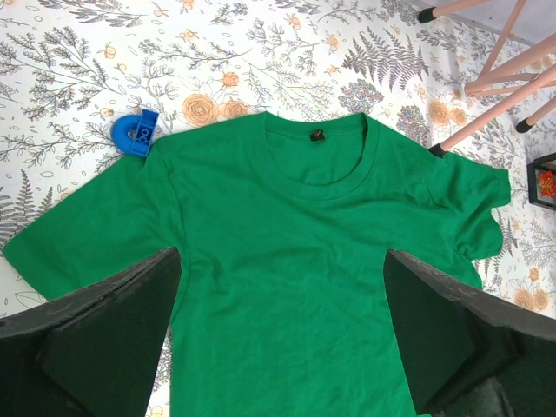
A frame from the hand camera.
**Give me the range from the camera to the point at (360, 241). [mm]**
450 millimetres

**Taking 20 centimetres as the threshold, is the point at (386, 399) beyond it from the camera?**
Yes

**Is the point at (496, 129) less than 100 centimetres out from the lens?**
Yes

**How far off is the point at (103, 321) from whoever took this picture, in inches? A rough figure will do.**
4 inches

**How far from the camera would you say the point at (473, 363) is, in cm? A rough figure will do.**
8 centimetres

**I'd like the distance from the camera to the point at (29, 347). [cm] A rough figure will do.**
6 centimetres

